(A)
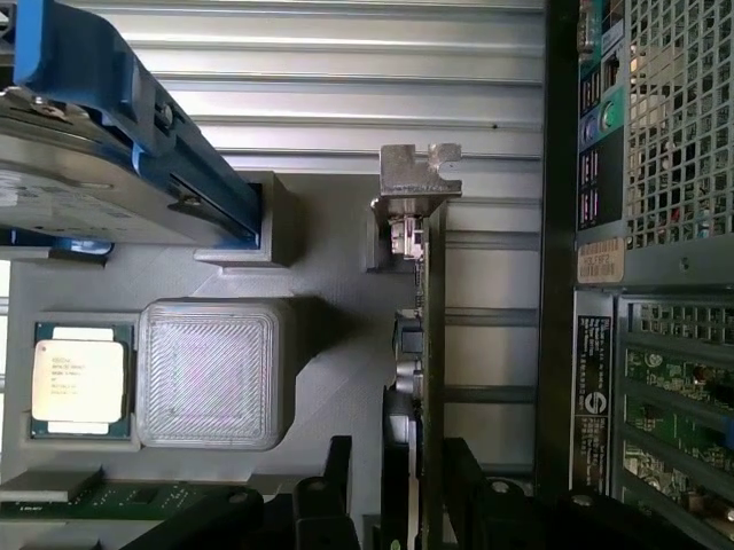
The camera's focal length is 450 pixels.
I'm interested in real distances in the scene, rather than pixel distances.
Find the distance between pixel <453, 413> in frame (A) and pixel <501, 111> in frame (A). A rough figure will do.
155 millimeters

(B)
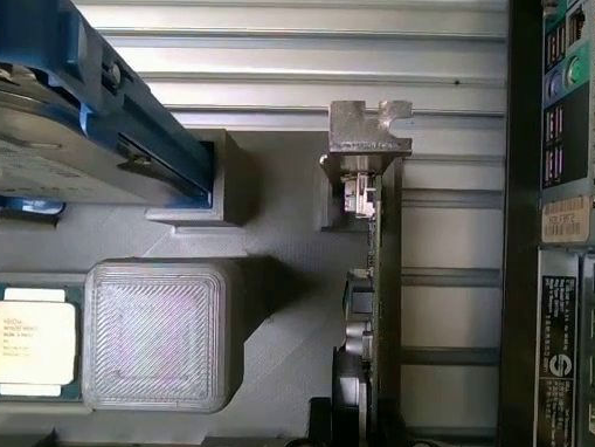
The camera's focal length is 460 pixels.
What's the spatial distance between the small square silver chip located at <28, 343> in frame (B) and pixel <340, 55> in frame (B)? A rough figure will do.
200 millimeters

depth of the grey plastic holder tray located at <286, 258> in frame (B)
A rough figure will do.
222 millimeters

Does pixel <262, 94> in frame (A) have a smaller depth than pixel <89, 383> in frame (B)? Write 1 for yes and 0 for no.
0

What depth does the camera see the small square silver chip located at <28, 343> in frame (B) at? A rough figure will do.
210 millimeters

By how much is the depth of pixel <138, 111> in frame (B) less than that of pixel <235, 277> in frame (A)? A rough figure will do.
107 millimeters

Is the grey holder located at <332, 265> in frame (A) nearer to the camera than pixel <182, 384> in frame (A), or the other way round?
Pixel <182, 384> in frame (A)

